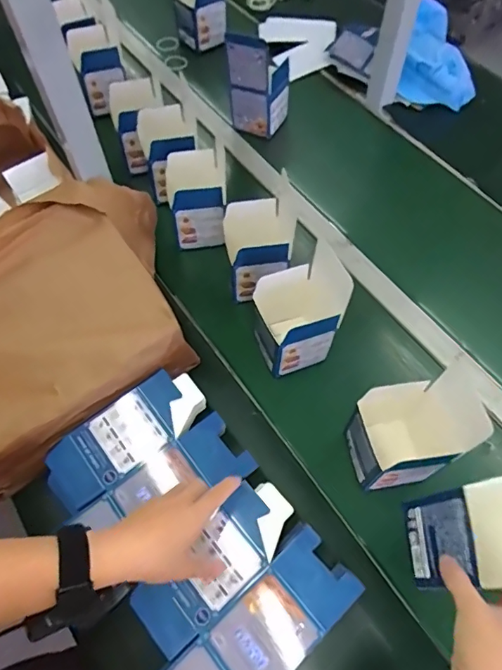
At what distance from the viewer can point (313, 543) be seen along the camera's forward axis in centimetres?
48.3

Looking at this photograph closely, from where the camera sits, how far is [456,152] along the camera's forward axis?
3.033ft

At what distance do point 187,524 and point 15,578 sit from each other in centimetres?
13.8

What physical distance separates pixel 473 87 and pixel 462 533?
799mm

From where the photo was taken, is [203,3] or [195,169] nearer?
[195,169]

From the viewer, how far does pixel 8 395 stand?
536 millimetres

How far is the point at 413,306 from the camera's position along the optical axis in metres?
0.704

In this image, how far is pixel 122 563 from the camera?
1.225ft

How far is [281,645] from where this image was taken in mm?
443

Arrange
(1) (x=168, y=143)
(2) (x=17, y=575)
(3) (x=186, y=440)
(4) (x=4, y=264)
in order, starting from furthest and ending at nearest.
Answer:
(1) (x=168, y=143) → (4) (x=4, y=264) → (3) (x=186, y=440) → (2) (x=17, y=575)

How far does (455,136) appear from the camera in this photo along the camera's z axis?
3.000 ft

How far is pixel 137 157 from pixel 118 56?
0.621ft

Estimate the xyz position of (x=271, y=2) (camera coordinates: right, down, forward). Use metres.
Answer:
(0.045, -0.750, 1.055)

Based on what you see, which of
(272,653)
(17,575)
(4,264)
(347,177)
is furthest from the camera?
(347,177)

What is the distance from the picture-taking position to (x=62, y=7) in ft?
2.831

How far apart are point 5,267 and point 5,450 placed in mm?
239

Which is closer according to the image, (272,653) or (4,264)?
(272,653)

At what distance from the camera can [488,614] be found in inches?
14.19

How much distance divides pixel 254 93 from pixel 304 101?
0.494 feet

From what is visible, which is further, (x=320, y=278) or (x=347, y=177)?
(x=347, y=177)

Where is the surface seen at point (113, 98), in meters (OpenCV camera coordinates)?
(-0.230, -0.396, 0.783)

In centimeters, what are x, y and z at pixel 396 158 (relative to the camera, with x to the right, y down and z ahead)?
(28.3, -34.3, 91.1)

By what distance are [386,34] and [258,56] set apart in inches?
8.99
